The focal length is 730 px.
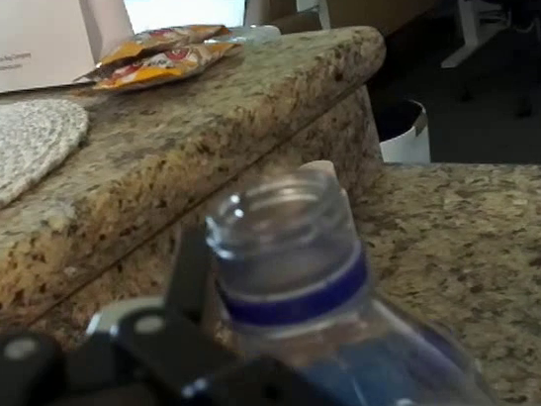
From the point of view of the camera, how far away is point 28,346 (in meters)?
0.11

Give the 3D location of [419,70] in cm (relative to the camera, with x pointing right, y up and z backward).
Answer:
(78.7, 69.7, -379.4)

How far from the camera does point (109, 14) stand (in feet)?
2.04

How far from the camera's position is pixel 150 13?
2506 millimetres

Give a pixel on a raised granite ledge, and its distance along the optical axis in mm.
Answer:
[118, 185], 363 mm

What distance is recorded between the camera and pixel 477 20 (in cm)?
374.6

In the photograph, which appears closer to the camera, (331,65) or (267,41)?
(331,65)

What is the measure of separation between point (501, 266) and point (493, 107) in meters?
2.78

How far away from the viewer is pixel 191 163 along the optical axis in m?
0.39

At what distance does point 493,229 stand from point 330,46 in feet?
0.56

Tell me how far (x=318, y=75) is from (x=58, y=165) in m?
0.18

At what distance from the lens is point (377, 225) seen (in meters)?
0.50

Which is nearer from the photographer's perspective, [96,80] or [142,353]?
[142,353]

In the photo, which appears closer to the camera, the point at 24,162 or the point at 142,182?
the point at 142,182

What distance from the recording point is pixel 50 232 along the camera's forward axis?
1.094ft

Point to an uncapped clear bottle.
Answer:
(286, 263)

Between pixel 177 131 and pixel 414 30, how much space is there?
369.6cm

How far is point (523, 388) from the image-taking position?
0.33m

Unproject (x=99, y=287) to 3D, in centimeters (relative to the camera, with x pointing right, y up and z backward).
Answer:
(-8.5, -4.2, -36.4)
